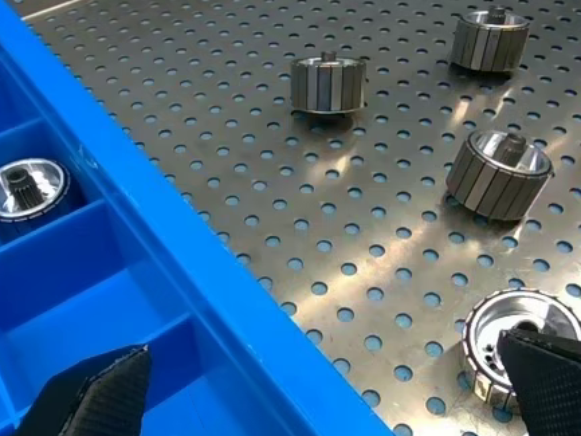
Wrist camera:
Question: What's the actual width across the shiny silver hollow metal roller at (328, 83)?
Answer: 40 mm.

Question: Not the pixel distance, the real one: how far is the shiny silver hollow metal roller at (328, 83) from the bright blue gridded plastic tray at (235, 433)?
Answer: 190 mm.

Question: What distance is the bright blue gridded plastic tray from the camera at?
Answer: 183 mm.

